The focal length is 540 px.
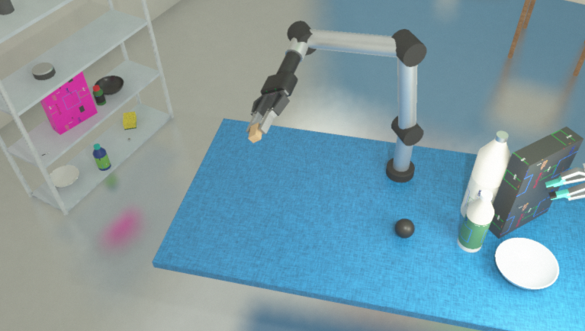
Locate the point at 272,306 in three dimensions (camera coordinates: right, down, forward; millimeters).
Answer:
(-78, 554, 2106)

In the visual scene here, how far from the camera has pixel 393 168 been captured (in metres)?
1.676

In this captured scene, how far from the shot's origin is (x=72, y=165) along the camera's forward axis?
8.744ft

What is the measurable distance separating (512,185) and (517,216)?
5.52 inches

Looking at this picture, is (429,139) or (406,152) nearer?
(406,152)

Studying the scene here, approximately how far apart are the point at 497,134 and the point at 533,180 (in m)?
0.152

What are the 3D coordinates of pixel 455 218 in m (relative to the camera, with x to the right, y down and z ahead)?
(0.483, 0.157, 1.574)

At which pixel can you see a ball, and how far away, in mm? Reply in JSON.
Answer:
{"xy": [404, 228], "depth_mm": 1490}

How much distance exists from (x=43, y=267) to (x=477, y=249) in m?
1.758

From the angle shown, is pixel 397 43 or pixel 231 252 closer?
pixel 397 43

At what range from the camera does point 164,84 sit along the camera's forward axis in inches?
108.45

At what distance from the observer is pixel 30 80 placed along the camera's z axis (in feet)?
7.213

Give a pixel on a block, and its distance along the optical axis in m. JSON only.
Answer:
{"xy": [255, 133], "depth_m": 1.328}

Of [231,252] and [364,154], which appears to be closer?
[231,252]

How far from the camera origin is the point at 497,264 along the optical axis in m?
1.402

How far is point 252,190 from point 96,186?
3.995 feet

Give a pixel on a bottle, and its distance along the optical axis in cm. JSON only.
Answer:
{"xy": [476, 223], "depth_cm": 140.1}

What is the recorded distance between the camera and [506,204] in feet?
4.695

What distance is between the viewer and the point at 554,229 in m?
1.537

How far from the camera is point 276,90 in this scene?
54.65 inches
